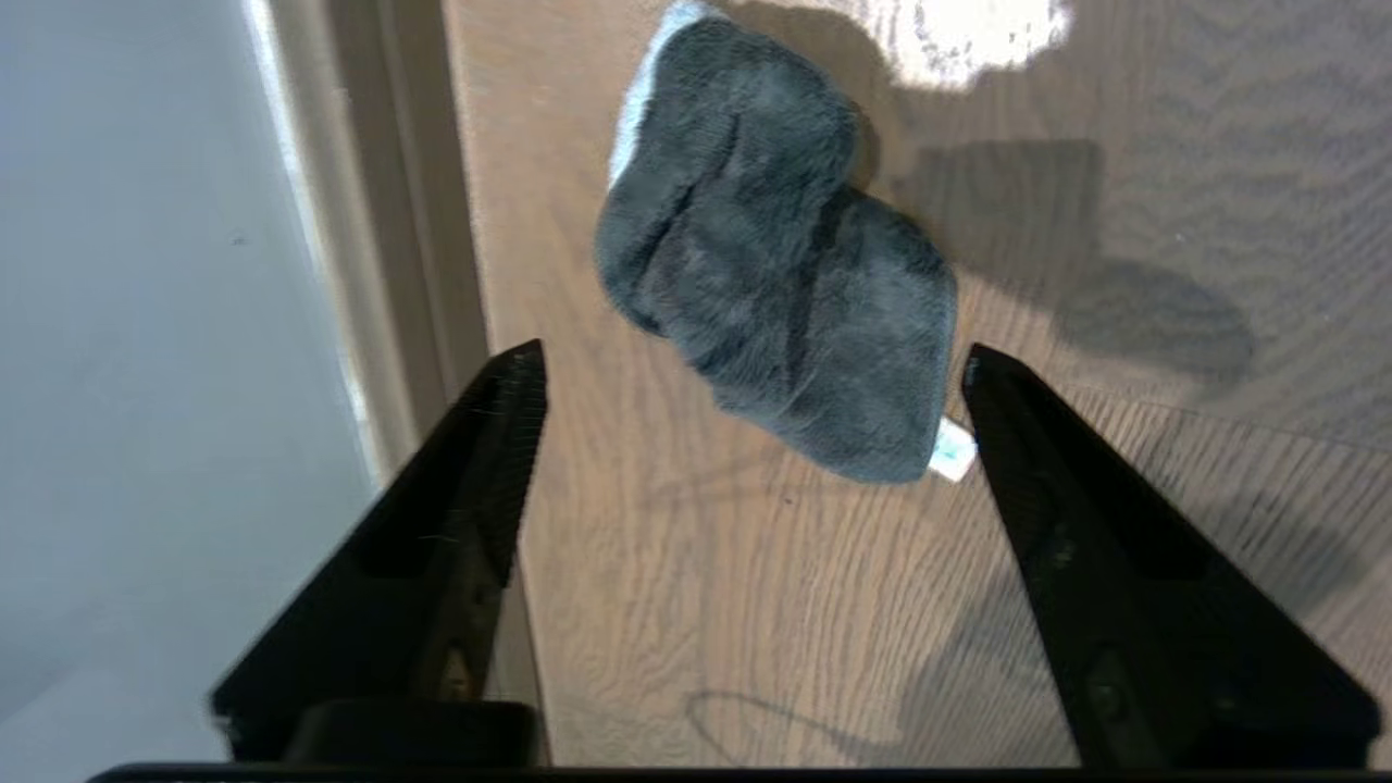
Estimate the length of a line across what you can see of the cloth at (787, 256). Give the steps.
True size ≈ 8.1 cm
Endpoints: (712, 388), (856, 135)
Apparent size = √((856 − 712)² + (388 − 135)²) = 291 px
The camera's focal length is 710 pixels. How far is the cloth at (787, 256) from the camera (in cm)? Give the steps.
Distance from the camera = focal length × true size ÷ apparent size = 710 × 8.1 ÷ 291 = 19.8 cm
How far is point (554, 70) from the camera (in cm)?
26.1
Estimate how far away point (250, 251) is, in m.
0.24
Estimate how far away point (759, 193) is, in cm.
18.2
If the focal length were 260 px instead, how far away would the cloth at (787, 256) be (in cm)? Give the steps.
Distance from the camera = focal length × true size ÷ apparent size = 260 × 8.1 ÷ 291 = 7.2 cm
